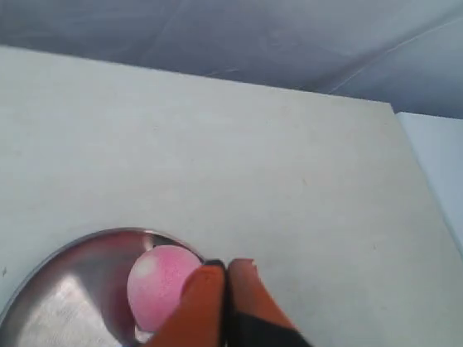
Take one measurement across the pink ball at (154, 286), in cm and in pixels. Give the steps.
Actual size ≈ 7.8 cm
Opposite edges: (135, 320), (177, 247)
Size in the image = √((177 − 135)² + (320 − 247)²) = 84 px
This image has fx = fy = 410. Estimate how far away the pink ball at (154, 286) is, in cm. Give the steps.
Distance = focal length × actual size ÷ size in the image = 410 × 7.8 ÷ 84 = 38.1 cm
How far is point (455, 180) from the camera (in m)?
1.04
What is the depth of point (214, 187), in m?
0.56
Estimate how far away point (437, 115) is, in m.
1.45
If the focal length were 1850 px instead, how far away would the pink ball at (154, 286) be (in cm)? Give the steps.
Distance = focal length × actual size ÷ size in the image = 1850 × 7.8 ÷ 84 = 171.8 cm
